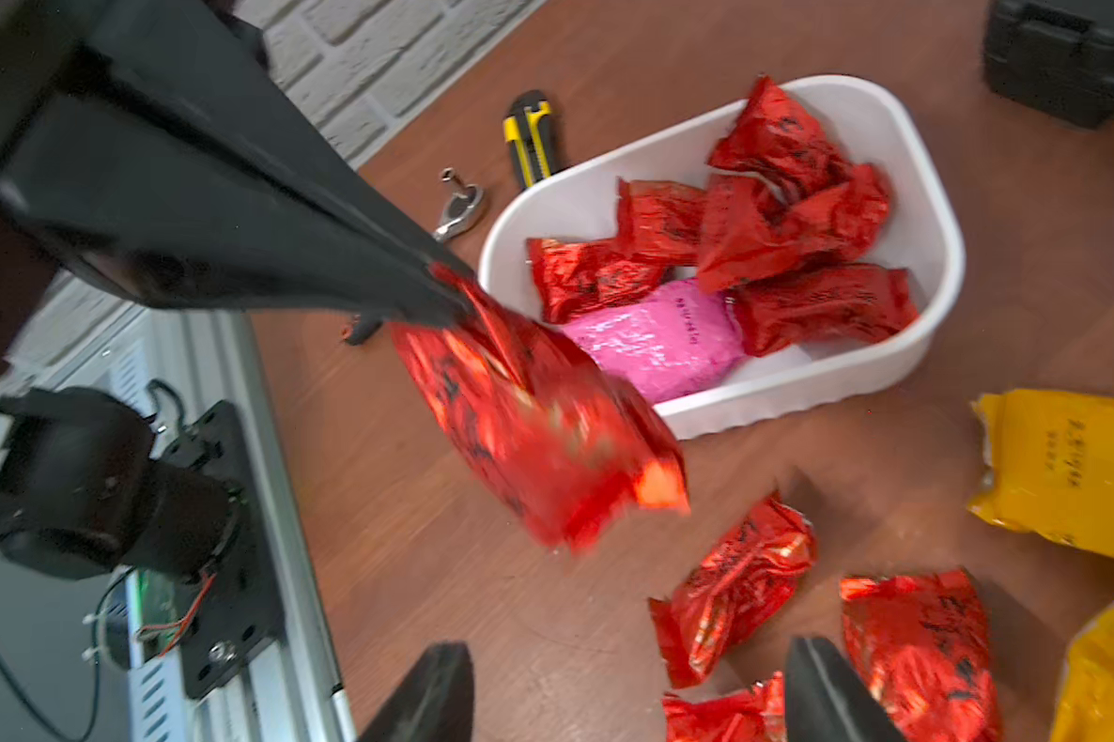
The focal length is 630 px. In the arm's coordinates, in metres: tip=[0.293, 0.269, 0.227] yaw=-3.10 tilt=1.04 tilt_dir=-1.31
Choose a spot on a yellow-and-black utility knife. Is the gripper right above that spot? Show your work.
Yellow-and-black utility knife: at (532, 143)
Going straight down, the gripper lands at: (817, 709)
Gap right in the image ≈ -0.168 m
Gap up in the image ≈ 0.361 m
Image right, in the arm's axes = (cos(yaw), sin(yaw)) = (cos(-3.10), sin(-3.10)) = (-0.999, -0.042)
Image up, in the arm's axes = (-sin(yaw), cos(yaw)) = (0.042, -0.999)
Move = gap right × image right + gap up × image up = -0.168 × (-0.999, -0.042) + 0.361 × (0.042, -0.999) = (0.183, -0.354) m
Goal = tip + move = (0.293, 0.269) + (0.183, -0.354) = (0.476, -0.085) m
Distance to move = √(0.183² + (-0.354)²) = 0.399 m
Lined up (within 0.02 m)? 0.399 ≥ 0.02, so no
